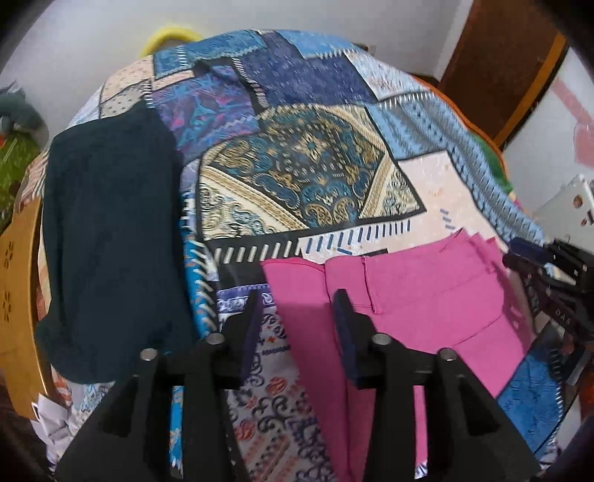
Now find how far point x=391, y=341 is from point x=134, y=323. Measure in centimeters. -> 17 cm
How much further away from here is point x=267, y=193 than point x=391, y=341, in centimeters? -> 13 cm
Using depth, how far is point x=267, y=193 from point x=421, y=377, in centimeters? -> 18 cm
Is the distance from the camera to point x=421, y=377 smaller than the distance from the camera to point x=457, y=210? -> Yes
